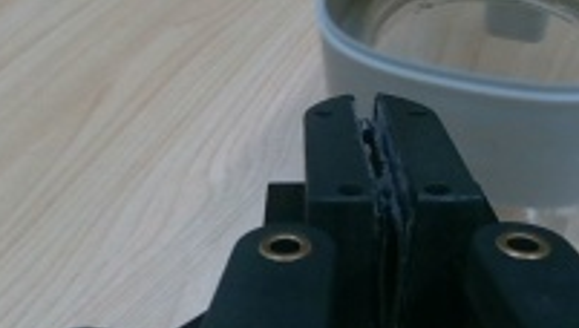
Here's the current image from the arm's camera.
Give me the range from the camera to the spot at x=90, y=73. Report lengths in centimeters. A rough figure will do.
Around 29 centimeters.
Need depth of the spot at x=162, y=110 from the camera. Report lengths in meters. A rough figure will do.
It's roughly 0.27 meters from the lens.
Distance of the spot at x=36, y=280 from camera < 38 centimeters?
Yep.
